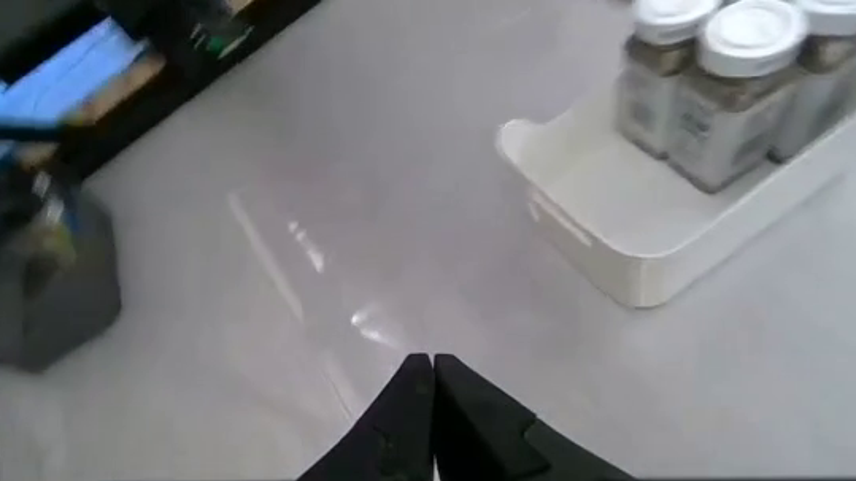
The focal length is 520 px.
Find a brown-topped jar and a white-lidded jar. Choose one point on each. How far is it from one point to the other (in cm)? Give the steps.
Brown-topped jar: at (820, 92), depth ≈ 28.1 cm
White-lidded jar: at (736, 86), depth ≈ 27.5 cm
Gap across the image ≈ 5.1 cm
Depth gap = 28.1 - 27.5 = 0.6 cm
Distance = √(gap across the image² + depth gap²) = √(5.1² + 0.6²) = 5.1 cm
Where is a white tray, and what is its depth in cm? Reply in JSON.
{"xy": [643, 230], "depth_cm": 35.4}
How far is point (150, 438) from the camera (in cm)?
42.8
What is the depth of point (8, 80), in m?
0.884
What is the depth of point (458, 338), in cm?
37.2
